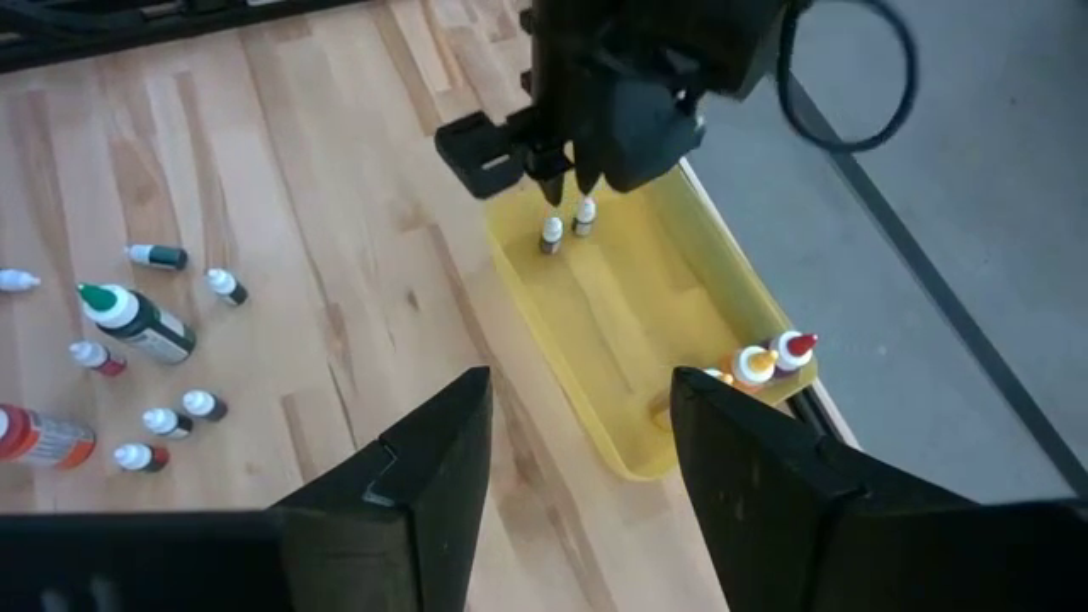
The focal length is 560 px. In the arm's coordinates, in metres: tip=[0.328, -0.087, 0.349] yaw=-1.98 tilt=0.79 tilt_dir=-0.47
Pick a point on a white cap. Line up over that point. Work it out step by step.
White cap: pixel (133, 453)
Going straight down, the gripper lands at: (526, 512)
Gap right in the image ≈ -0.280 m
Gap up in the image ≈ 0.033 m
Image right, in the arm's axes = (cos(yaw), sin(yaw)) = (cos(-1.98), sin(-1.98)) = (-0.398, -0.917)
Image up, in the arm's axes = (-sin(yaw), cos(yaw)) = (0.917, -0.398)
Move = gap right × image right + gap up × image up = -0.280 × (-0.398, -0.917) + 0.033 × (0.917, -0.398) = (0.142, 0.244) m
New position = tip + move = (0.328, -0.087) + (0.142, 0.244) = (0.470, 0.157) m
Distance to move = √(0.142² + 0.244²) = 0.282 m
Already lined up (within 0.02 m)? 0.282 ≥ 0.02, so no
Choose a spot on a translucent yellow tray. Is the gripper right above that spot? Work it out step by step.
Translucent yellow tray: pixel (648, 300)
Going straight down, the gripper lands at: (526, 512)
Gap right in the image ≈ 0.112 m
Gap up in the image ≈ 0.188 m
Image right, in the arm's axes = (cos(yaw), sin(yaw)) = (cos(-1.98), sin(-1.98)) = (-0.398, -0.917)
Image up, in the arm's axes = (-sin(yaw), cos(yaw)) = (0.917, -0.398)
Move = gap right × image right + gap up × image up = 0.112 × (-0.398, -0.917) + 0.188 × (0.917, -0.398) = (0.128, -0.178) m
New position = tip + move = (0.328, -0.087) + (0.128, -0.178) = (0.456, -0.265) m
Distance to move = √(0.128² + (-0.178)²) = 0.219 m
Lined up (within 0.02 m)? 0.219 ≥ 0.02, so no
